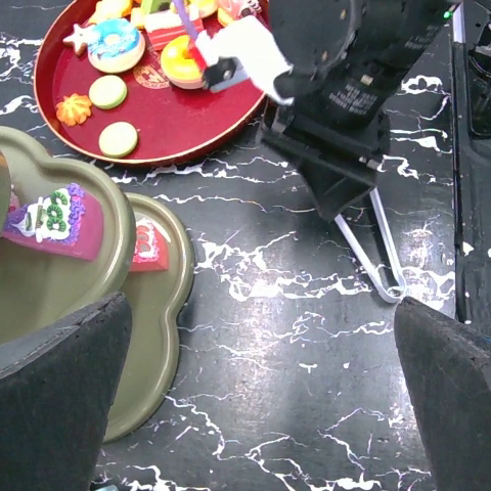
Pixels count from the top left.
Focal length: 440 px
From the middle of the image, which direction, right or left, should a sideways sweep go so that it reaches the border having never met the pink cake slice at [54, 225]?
right
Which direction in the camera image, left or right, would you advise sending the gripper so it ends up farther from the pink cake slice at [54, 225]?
right
